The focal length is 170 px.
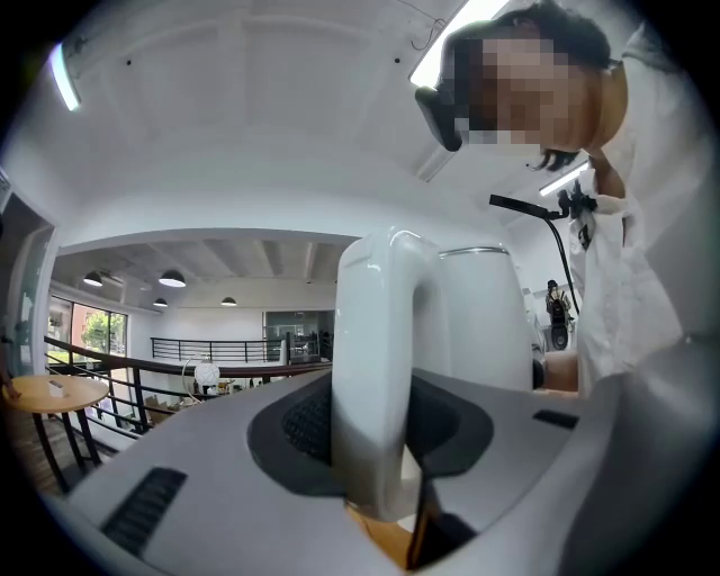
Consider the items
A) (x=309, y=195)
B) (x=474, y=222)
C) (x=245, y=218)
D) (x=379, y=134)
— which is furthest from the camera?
(x=474, y=222)

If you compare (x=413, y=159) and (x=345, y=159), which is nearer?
(x=345, y=159)

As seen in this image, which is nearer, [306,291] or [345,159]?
[345,159]

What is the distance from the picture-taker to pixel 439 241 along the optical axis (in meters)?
2.06

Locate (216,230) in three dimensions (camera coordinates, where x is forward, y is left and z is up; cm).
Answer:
(119.0, 127.3, 49.9)

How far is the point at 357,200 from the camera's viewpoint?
1739 millimetres

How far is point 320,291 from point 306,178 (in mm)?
5054

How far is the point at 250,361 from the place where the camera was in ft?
17.76

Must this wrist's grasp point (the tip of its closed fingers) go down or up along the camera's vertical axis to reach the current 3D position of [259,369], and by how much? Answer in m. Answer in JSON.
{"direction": "down", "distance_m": 0.600}

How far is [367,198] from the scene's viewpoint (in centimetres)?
179.8

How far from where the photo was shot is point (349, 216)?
1.65 meters

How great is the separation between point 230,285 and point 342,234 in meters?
5.84

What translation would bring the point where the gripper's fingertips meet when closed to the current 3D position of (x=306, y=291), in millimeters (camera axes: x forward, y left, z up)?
(6061, 2052, -144)

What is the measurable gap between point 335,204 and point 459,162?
2270mm

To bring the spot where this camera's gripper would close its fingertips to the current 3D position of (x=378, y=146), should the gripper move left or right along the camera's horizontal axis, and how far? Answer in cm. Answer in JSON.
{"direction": "right", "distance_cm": 23.1}

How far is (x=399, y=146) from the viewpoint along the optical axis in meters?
1.96

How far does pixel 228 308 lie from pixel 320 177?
5.98 m

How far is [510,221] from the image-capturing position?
124.17 inches

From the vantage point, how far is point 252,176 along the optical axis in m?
1.38

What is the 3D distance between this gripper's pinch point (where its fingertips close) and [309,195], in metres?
1.82

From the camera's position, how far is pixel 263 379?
3.715ft

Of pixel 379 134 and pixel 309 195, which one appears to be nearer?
pixel 309 195

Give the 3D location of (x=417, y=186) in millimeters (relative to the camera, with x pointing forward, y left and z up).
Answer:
(2196, -821, 1463)

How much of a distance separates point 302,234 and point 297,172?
0.76 m

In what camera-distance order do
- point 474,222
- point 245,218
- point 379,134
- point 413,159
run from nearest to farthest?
point 245,218, point 379,134, point 413,159, point 474,222

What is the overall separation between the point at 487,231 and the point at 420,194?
66.09 inches

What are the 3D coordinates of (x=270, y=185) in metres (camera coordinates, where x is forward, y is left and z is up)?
(1.429, 0.904, 1.014)
